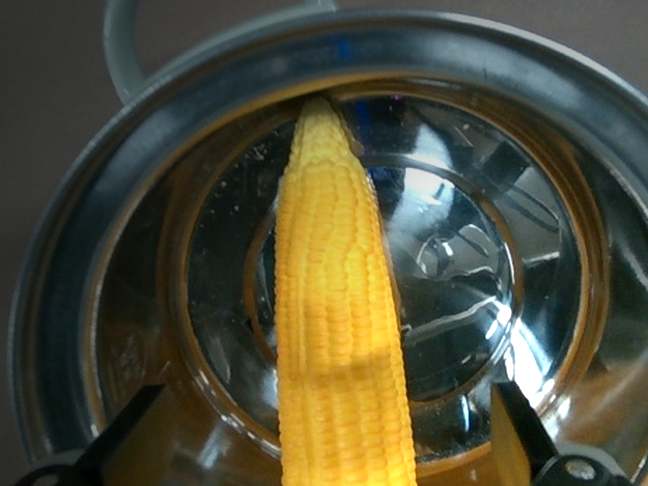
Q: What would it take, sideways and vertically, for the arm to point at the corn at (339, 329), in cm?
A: 0.1cm to the right; 1.7cm up.
